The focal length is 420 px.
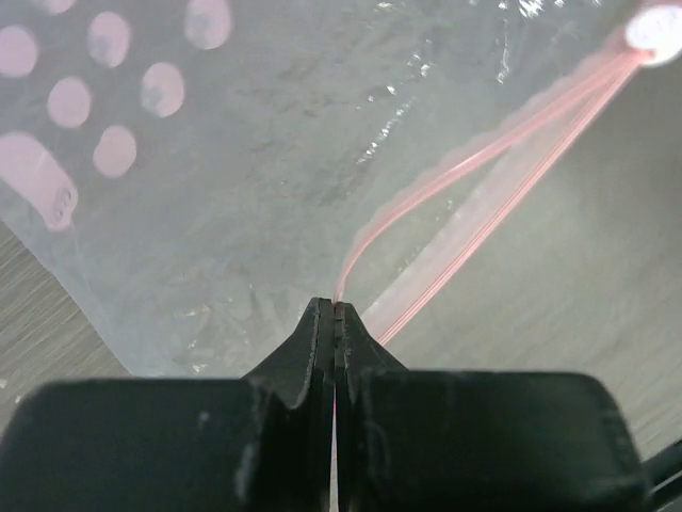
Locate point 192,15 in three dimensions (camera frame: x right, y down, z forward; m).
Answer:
(-0.085, -0.138, 0.235)

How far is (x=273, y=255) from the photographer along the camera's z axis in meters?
0.263

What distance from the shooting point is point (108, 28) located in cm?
23.6

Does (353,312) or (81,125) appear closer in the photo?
(353,312)

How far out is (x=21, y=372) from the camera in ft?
0.923

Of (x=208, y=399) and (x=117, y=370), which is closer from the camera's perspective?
(x=208, y=399)

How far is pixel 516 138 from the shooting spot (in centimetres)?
25.2

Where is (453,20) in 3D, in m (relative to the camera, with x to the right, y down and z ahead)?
(0.064, -0.137, 0.239)

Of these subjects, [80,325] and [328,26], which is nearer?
[328,26]

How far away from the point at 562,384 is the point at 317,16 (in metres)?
0.254

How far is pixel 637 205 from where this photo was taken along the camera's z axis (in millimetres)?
264

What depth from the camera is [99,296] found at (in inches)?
10.50

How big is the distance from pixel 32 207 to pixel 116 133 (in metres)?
0.071

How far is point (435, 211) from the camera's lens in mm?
260

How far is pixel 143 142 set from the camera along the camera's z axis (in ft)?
0.814

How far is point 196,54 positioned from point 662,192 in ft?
0.977

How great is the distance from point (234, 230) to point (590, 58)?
0.777ft

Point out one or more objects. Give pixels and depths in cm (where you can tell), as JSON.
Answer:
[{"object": "pink zipper", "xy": [501, 144], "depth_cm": 25.2}, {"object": "clear dotted zip-top bag", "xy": [245, 160]}]
